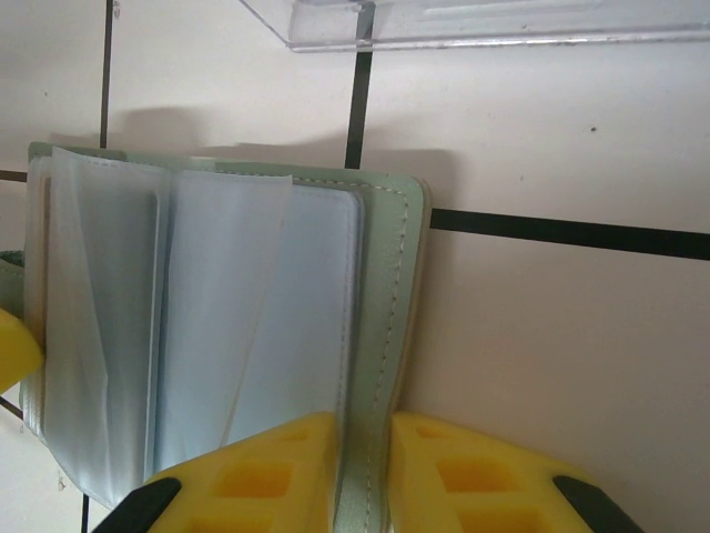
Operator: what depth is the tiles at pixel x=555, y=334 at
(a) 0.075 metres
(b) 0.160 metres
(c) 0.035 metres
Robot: (a)
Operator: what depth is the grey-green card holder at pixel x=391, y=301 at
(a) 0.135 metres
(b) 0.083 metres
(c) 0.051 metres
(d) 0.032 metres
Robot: (b)
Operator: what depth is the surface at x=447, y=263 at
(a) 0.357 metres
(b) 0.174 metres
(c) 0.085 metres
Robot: (c)
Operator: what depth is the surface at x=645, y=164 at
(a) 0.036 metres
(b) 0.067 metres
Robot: (b)
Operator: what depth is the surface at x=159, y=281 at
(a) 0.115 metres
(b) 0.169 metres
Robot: (a)
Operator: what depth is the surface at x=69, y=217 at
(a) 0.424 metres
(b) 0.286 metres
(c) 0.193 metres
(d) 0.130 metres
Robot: (d)
